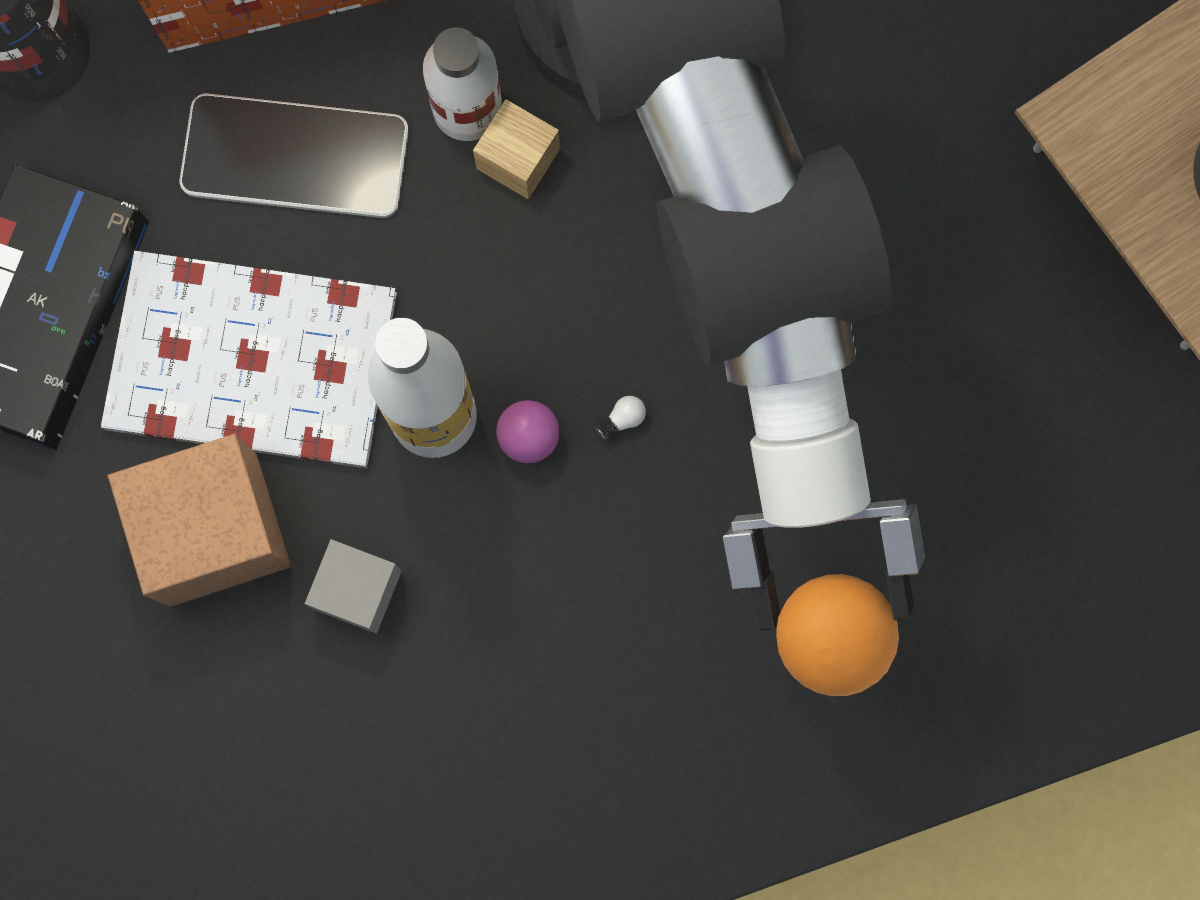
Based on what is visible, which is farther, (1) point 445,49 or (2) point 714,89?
(1) point 445,49

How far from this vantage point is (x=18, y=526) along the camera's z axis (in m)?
1.407

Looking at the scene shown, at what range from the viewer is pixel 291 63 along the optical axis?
4.795 ft

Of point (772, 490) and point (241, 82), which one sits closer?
point (772, 490)

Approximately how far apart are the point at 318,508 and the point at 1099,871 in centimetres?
101.2

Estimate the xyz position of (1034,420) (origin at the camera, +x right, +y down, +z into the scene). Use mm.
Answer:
(301, -20, 1418)

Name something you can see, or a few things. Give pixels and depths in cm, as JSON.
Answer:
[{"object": "book", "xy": [247, 358], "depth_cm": 141.3}, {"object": "bottle", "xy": [421, 389], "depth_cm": 124.6}]

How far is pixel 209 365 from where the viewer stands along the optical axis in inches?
55.61

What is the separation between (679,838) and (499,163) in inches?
18.65

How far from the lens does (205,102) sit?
1.448 meters

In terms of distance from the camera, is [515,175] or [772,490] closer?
[772,490]

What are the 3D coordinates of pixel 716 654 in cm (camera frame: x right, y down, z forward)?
(7.9, 13.9, 139.2)

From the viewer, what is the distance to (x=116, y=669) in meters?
1.391

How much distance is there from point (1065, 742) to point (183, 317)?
2.194ft

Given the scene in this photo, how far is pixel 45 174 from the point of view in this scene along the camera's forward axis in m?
1.405

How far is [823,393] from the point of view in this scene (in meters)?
1.237

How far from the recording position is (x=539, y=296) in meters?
1.433

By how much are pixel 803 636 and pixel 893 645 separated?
0.190ft
